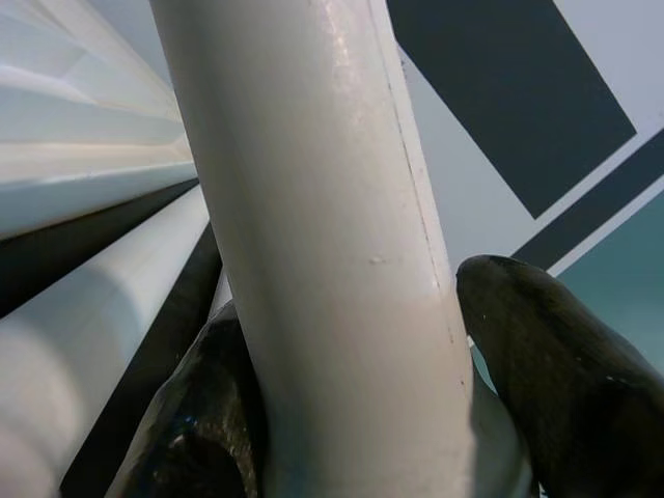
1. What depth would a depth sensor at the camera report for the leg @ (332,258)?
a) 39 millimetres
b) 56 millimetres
b
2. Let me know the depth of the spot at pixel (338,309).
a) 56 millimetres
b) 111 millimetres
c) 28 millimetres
a
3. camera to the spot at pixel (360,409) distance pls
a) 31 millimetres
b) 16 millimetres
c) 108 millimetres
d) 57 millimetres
d
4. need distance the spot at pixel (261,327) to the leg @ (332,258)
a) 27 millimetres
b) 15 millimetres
b
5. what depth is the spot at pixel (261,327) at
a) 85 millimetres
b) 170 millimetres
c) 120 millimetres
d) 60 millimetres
d
